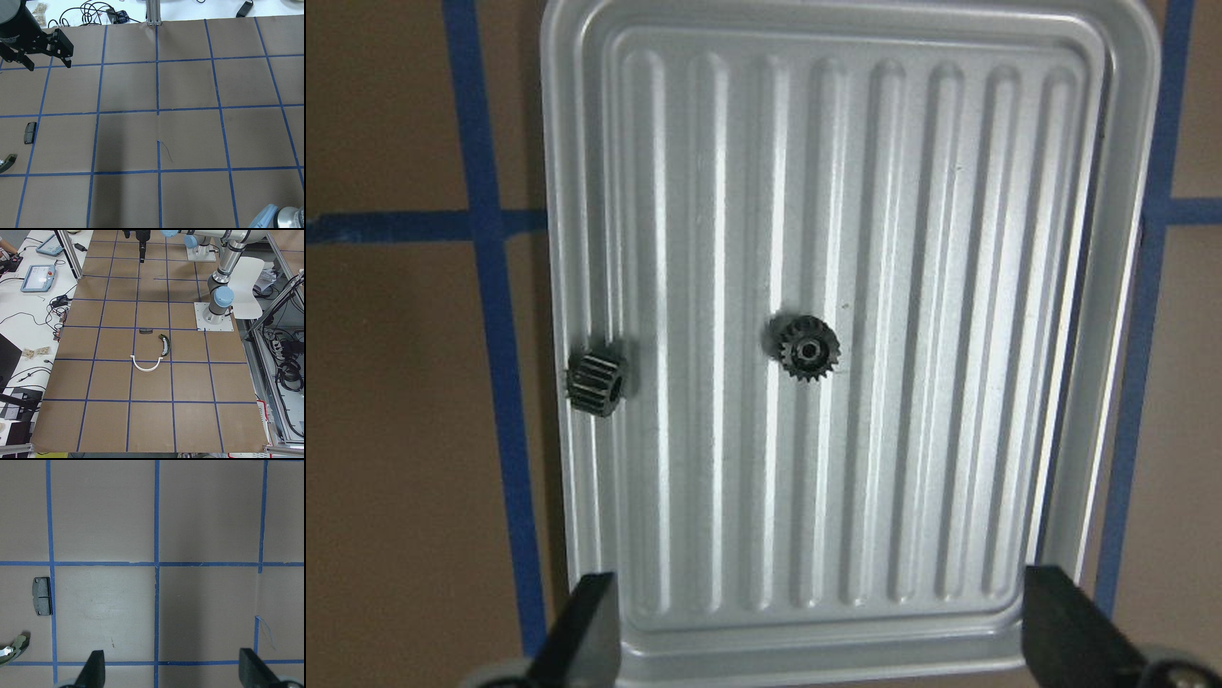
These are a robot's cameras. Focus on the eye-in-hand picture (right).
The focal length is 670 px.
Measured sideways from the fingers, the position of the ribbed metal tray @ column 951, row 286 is 5.5 centimetres right.
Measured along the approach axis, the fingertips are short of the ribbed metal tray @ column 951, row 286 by 9.2 centimetres.
